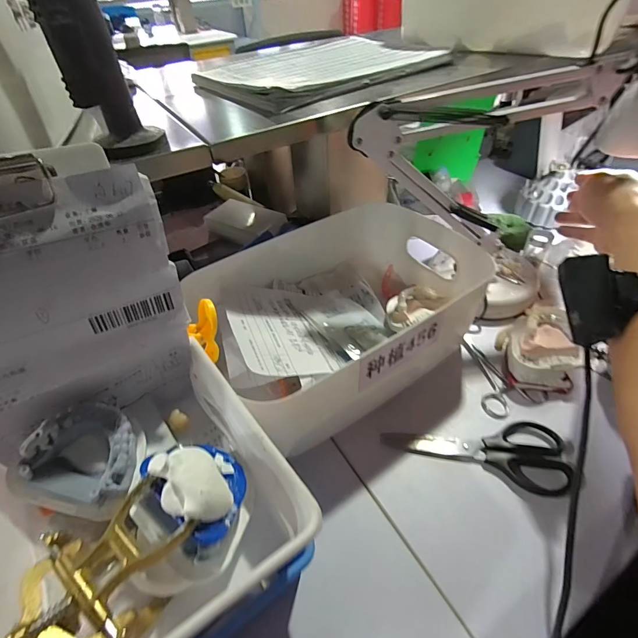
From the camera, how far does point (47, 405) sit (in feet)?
0.788

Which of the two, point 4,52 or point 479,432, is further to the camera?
point 479,432

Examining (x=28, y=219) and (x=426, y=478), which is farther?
(x=426, y=478)

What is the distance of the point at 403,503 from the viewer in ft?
1.056

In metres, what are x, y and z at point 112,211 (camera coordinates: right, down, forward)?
(-0.118, -0.062, 0.209)

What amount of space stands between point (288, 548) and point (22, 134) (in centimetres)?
31.2

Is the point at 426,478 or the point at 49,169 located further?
the point at 426,478

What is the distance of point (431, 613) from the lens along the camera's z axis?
0.268 metres

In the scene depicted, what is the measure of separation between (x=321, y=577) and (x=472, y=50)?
651mm

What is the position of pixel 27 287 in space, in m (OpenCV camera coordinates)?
(-0.156, -0.017, 0.196)

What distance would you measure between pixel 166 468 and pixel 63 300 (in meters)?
0.113

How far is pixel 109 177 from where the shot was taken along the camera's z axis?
205 millimetres

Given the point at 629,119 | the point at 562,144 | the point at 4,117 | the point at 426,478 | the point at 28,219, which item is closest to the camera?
the point at 28,219

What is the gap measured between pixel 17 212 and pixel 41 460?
0.152m

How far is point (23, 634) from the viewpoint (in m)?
0.157

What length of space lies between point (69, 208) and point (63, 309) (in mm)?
58

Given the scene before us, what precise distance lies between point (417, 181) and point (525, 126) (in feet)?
1.596

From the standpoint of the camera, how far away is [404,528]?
30.7 centimetres

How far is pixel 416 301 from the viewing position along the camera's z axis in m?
0.445

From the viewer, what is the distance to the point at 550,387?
0.387 meters

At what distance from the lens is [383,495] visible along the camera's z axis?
0.327 m

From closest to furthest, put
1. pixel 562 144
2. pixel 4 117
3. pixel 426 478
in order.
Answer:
pixel 4 117
pixel 426 478
pixel 562 144

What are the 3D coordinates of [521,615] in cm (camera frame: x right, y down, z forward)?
(14.8, 21.7, 26.7)
